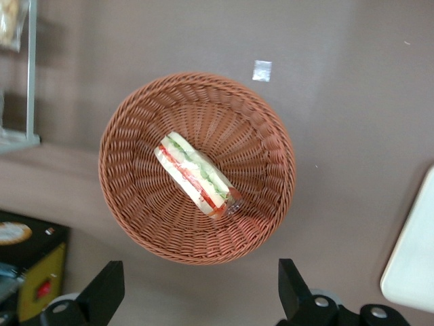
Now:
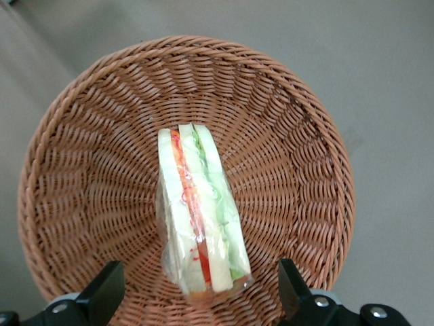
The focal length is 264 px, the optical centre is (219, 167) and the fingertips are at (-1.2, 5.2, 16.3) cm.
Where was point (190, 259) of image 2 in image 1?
[200, 202]
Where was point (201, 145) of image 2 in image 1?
[178, 144]
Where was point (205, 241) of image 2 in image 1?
[203, 190]
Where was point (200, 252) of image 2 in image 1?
[203, 196]
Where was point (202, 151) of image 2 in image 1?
[179, 147]
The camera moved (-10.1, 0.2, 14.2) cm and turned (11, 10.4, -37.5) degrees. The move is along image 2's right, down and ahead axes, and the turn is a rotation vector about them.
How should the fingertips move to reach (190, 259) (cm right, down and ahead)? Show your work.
In image 1: (200, 202)
Lens distortion: small
With the camera's turn undone = (200, 202) rotated by (-11, -10.4, 37.5) degrees = (116, 218)
Parallax in x = 116 - 190 = -74 px
Pixels from centre = 116 - 219 = -103 px
Depth = (focal length · move right - pixels from centre · move ahead) / parallax = (264 · (-10.1) - (-103) · 14.2) / (-74) = (-2666.4 - (-1462.6)) / (-74) = -1203.8 / (-74) = 16.3 cm
Right of the camera = (x - centre x) · depth / focal length = (190 - 219) · 16.3 / 264 = -1.8 cm
Down from the camera = (y - centre y) · depth / focal length = (259 - 167) · 16.3 / 264 = 5.7 cm
From the fingertips = (right, down, depth) - fingertips = (-1.8, 5.7, 16.3) - (-1.2, 5.2, 16.3) = (-0.6, 0.5, 0.0) cm
Between the fingers? yes
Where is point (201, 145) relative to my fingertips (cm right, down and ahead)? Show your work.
In image 1: (178, 144)
Lens distortion: small
With the camera's turn undone = (178, 144) rotated by (-11, -10.4, 37.5) degrees = (138, 155)
Parallax in x = 138 - 201 = -63 px
Pixels from centre = 138 - 219 = -81 px
Depth = (focal length · move right - pixels from centre · move ahead) / parallax = (264 · (-10.1) - (-81) · 14.2) / (-63) = (-2666.4 - (-1150.2)) / (-63) = -1516.2 / (-63) = 24.1 cm
Right of the camera = (x - centre x) · depth / focal length = (201 - 219) · 24.1 / 264 = -1.6 cm
Down from the camera = (y - centre y) · depth / focal length = (145 - 167) · 24.1 / 264 = -2.0 cm
From the fingertips = (right, down, depth) - fingertips = (-1.6, -2.0, 24.1) - (-1.2, 5.2, 16.3) = (-0.4, -7.2, 7.8) cm
Between the fingers? no
